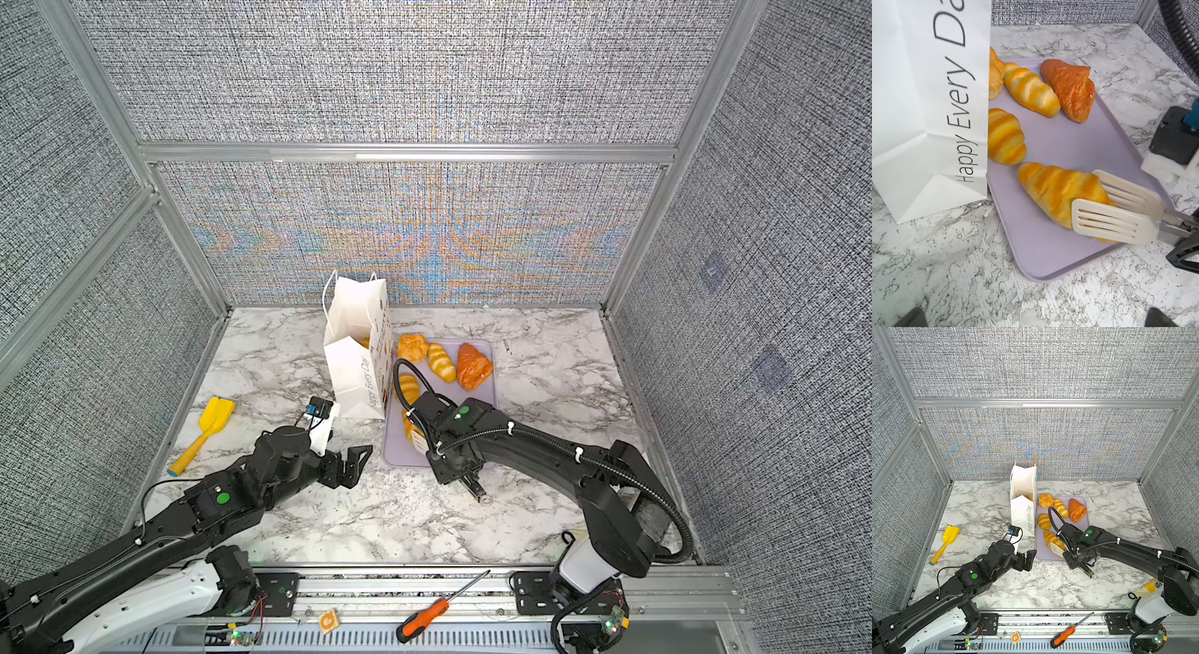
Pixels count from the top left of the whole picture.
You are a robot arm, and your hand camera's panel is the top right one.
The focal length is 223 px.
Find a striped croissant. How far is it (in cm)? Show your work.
Pixel: (1057, 192)
Edges: (1037, 204), (1088, 173)
Size in pixels = √((1088 - 1037)² + (204 - 173)²) = 60 px
Physical size ≈ 7.2 cm
Distance from the camera = focal length × physical size / size in pixels = 223 × 7.2 / 60 = 26.8 cm
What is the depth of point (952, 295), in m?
0.242
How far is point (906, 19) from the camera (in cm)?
11.9
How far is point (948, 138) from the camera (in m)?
0.199
